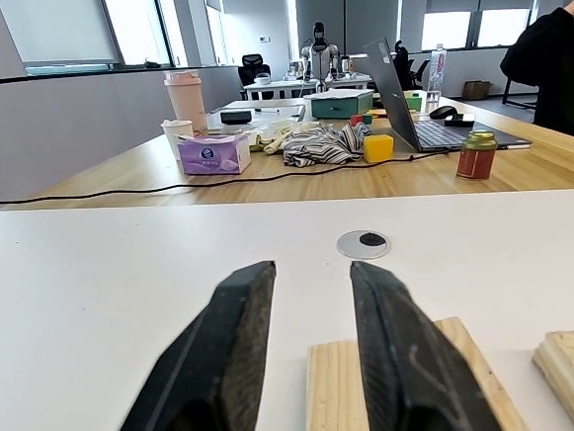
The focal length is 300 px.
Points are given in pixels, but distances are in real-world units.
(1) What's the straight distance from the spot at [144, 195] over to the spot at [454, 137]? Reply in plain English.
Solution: The estimated distance from the spot at [454, 137] to the spot at [144, 195] is 69.3 cm.
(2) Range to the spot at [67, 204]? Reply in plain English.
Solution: Measured from the camera, the spot at [67, 204] is 55.2 cm away.
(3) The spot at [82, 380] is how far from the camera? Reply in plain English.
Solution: The depth of the spot at [82, 380] is 20.6 cm.
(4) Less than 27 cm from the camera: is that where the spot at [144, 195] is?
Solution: no
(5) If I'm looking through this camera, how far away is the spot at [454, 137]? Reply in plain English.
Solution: The range from the camera to the spot at [454, 137] is 71.6 cm.
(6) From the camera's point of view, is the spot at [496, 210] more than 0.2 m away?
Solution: yes
